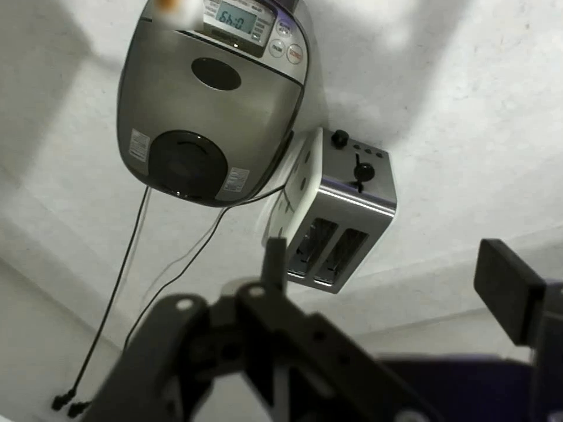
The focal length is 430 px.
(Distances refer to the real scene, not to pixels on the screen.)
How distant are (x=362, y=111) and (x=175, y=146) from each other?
339 millimetres

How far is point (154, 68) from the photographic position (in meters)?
0.513

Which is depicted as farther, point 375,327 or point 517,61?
point 375,327

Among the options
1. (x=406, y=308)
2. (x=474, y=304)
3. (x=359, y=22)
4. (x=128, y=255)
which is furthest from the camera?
(x=128, y=255)

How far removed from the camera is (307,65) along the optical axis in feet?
1.765

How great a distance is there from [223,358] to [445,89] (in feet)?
2.280

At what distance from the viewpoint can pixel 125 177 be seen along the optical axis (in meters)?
0.882

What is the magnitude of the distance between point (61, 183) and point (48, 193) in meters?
0.045

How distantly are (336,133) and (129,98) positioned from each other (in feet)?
1.075

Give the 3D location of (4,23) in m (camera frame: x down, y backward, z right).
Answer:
(-0.295, -0.699, -0.433)

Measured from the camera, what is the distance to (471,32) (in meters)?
0.640

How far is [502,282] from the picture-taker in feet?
0.464

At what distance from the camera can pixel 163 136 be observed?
55.6 centimetres

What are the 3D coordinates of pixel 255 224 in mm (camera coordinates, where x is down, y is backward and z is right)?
(30, -932, -54)

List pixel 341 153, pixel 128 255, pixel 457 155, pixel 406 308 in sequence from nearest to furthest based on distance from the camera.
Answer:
pixel 341 153
pixel 457 155
pixel 406 308
pixel 128 255

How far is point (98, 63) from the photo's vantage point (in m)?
0.727

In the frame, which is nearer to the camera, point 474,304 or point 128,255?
point 474,304

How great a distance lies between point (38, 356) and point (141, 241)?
0.972 ft

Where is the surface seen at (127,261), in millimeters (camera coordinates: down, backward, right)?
(121, -1042, -365)

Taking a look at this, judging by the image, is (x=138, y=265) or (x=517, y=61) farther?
(x=138, y=265)

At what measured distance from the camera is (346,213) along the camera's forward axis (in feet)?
2.140

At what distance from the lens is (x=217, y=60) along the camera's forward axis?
1.643 ft

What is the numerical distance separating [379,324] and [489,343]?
8.95 inches
